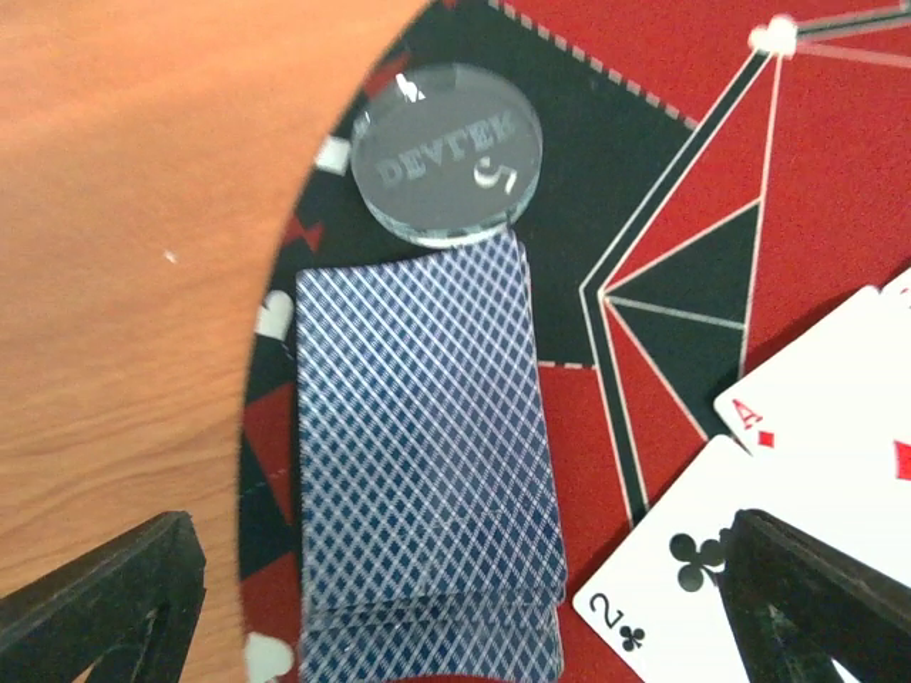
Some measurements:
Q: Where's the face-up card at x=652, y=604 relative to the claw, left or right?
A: right
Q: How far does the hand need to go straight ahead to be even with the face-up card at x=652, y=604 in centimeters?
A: 2.8
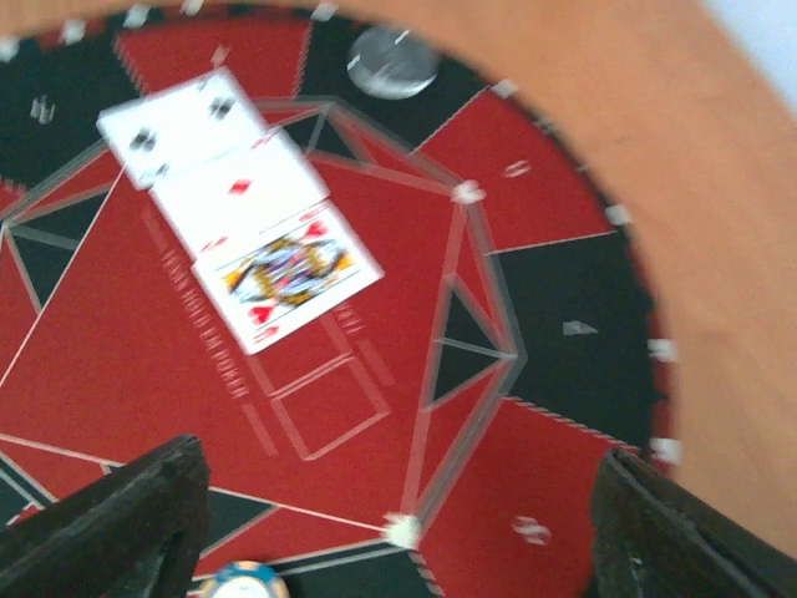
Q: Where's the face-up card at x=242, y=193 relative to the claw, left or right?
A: left
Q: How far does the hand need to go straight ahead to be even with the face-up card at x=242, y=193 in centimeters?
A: 22.0
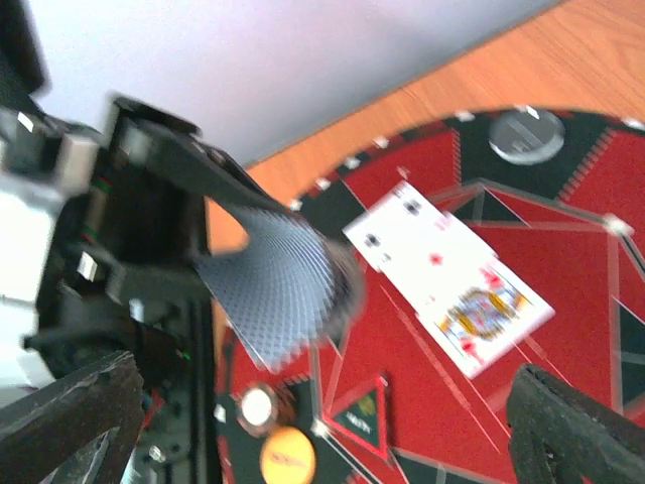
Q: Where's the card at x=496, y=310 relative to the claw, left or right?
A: right
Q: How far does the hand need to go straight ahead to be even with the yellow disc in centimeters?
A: 13.5
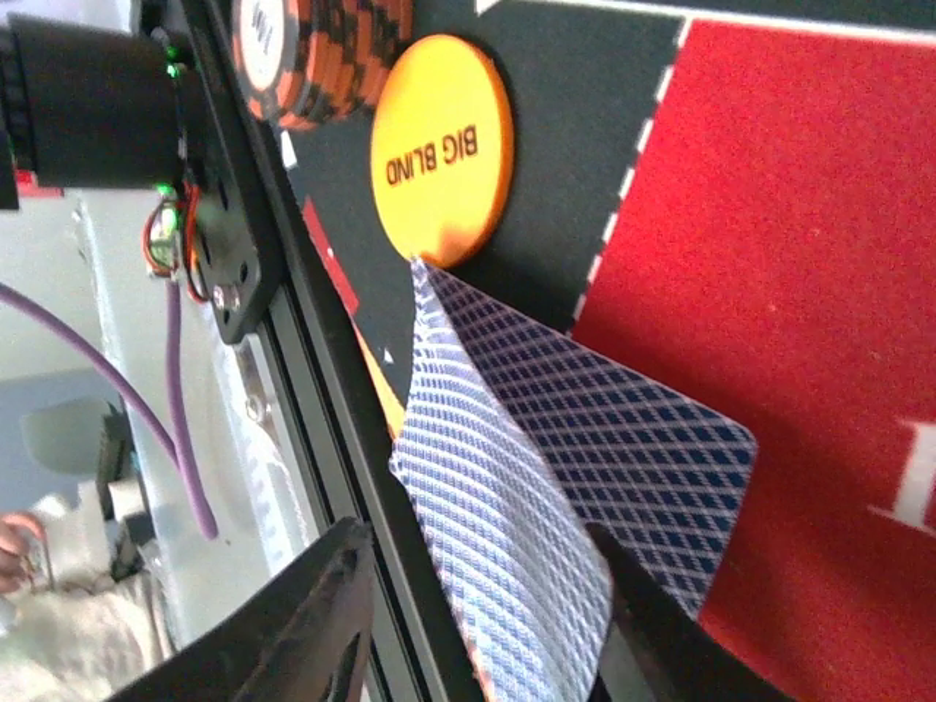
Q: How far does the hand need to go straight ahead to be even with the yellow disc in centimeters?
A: 5.9
